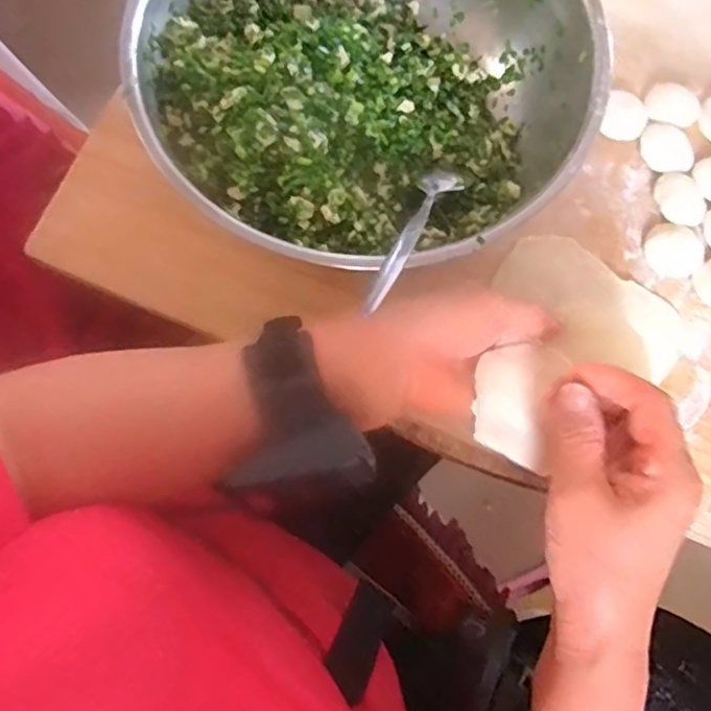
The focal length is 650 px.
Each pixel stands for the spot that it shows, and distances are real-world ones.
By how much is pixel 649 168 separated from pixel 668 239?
54 mm

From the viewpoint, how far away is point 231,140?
380mm

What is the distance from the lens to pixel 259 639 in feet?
1.119

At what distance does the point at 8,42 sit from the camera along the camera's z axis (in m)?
1.062

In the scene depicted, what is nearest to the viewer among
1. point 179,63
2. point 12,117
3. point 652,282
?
point 179,63

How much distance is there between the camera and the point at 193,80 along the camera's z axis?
39.5 centimetres

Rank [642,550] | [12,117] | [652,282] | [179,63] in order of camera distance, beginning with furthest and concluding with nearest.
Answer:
[12,117] > [652,282] > [179,63] > [642,550]

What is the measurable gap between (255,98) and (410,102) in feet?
0.348

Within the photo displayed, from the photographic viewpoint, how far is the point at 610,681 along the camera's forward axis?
28.5 centimetres

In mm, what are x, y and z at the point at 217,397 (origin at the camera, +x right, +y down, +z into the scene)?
(-71, 21, 334)

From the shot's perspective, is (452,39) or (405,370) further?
(452,39)

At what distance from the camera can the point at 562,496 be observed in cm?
30.7

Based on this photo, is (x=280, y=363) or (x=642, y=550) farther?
(x=280, y=363)

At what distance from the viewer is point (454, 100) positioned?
17.73 inches

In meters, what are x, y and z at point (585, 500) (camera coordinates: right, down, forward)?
(0.106, 0.067, 0.299)

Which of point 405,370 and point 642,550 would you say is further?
point 405,370

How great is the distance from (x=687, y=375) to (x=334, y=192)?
26.0cm

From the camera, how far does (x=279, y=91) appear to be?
0.381 metres

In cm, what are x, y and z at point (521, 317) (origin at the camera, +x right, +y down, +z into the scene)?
(9.2, -2.1, 36.1)

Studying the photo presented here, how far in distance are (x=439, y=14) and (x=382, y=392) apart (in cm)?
30.9

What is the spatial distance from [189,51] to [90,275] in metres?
0.158

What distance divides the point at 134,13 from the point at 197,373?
8.83 inches

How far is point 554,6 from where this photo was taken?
0.417 meters
